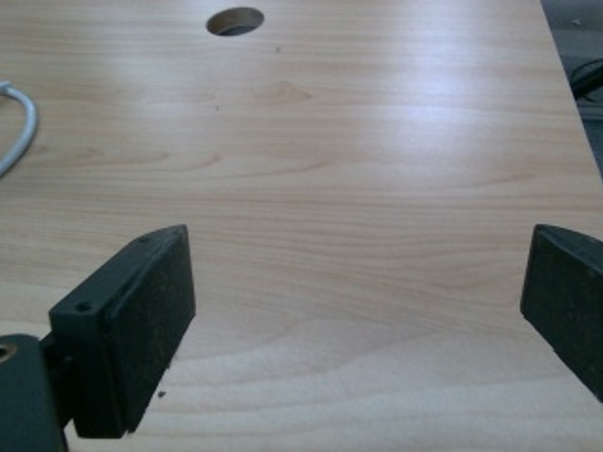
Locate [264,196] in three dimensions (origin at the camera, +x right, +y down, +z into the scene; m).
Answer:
(-0.020, -0.016, 0.226)

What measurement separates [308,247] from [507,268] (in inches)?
3.70

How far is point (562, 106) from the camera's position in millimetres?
241

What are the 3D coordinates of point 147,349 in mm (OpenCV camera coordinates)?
(-28, 23, 78)

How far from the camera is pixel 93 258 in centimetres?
21.4

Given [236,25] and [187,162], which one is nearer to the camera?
[187,162]

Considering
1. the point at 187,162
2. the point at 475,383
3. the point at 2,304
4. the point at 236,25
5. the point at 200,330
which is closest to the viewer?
the point at 475,383

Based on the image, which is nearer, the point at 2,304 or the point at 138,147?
the point at 2,304

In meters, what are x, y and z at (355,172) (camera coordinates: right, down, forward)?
(0.030, -0.030, 0.229)

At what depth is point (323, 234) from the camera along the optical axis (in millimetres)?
206

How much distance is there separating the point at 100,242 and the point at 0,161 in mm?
100

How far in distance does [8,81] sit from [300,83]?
0.705 feet

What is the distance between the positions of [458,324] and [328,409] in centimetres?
6.5

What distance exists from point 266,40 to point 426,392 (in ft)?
0.906

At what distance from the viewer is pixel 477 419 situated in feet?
0.486

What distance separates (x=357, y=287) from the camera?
0.187 meters

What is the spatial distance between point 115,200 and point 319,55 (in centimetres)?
17.4

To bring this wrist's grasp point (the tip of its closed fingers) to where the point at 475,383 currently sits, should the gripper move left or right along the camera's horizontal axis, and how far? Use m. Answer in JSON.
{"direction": "right", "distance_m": 0.053}

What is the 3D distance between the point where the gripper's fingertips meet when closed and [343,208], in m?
0.105

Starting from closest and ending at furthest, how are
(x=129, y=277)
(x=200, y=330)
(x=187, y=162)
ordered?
(x=129, y=277), (x=200, y=330), (x=187, y=162)

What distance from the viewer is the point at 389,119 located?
25.1cm

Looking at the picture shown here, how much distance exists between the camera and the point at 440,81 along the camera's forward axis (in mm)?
268

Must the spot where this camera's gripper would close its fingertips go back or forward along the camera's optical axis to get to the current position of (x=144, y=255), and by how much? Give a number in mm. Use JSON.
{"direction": "back", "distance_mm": 28}

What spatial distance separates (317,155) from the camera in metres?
0.240

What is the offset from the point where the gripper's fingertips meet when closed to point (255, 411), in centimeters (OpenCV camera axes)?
(-3.3, 6.4, 4.9)

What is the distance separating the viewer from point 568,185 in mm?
206

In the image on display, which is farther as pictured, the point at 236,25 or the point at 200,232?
the point at 236,25
